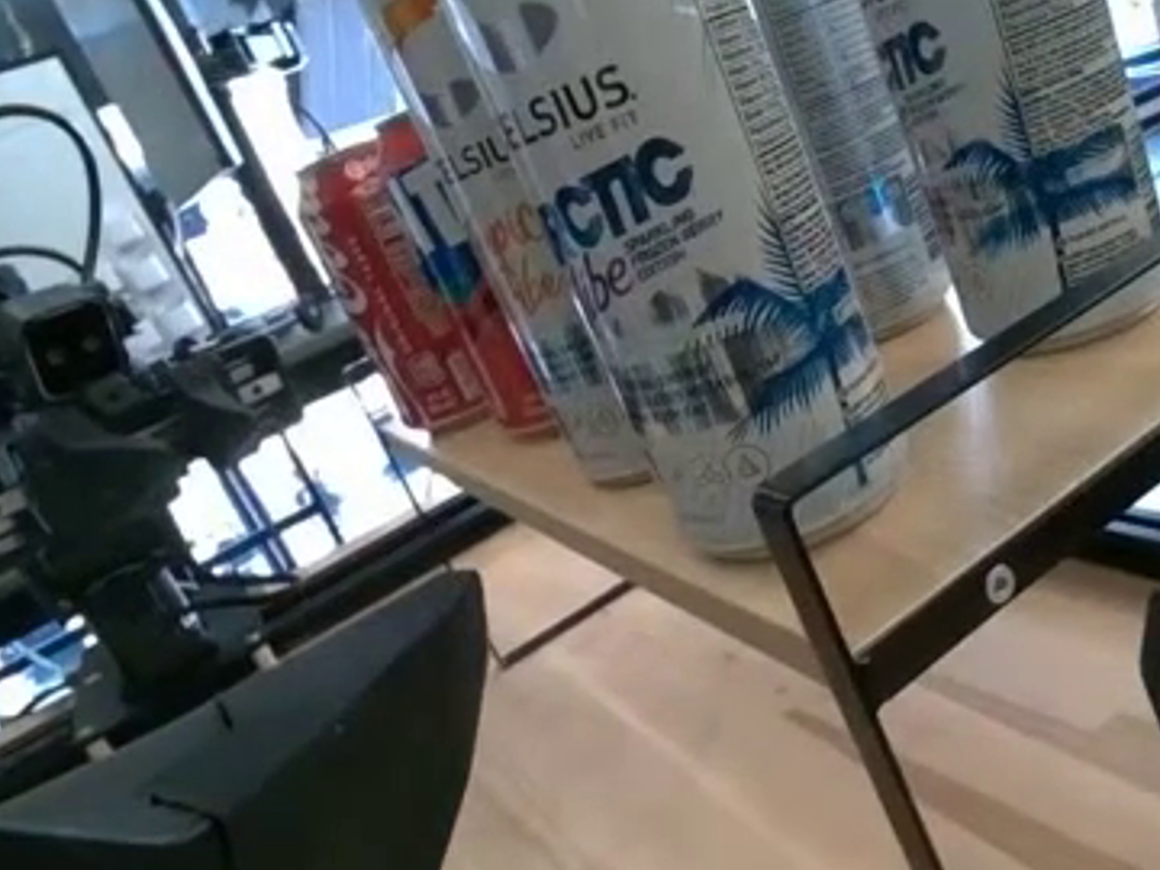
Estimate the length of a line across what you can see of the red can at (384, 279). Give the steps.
True size ≈ 12.4 cm
Endpoints: (333, 157), (446, 427)
Size in pixels = √((446 - 333)² + (427 - 157)²) = 293 px
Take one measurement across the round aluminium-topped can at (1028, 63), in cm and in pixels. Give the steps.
True size ≈ 5.9 cm
Endpoints: (899, 103), (1112, 38)
Size in pixels = √((1112 - 899)² + (103 - 38)²) = 223 px
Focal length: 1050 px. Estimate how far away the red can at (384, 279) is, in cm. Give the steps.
Depth = focal length · true size / size in pixels = 1050 · 12.4 / 293 = 44.4 cm
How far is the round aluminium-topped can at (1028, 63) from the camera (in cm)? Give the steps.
Depth = focal length · true size / size in pixels = 1050 · 5.9 / 223 = 27.8 cm
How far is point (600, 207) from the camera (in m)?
0.22
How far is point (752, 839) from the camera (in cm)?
36.9
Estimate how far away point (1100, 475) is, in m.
0.23
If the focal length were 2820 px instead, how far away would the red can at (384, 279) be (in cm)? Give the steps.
Depth = focal length · true size / size in pixels = 2820 · 12.4 / 293 = 119.3 cm
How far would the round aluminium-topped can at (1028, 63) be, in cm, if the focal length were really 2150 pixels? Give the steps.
Depth = focal length · true size / size in pixels = 2150 · 5.9 / 223 = 56.9 cm
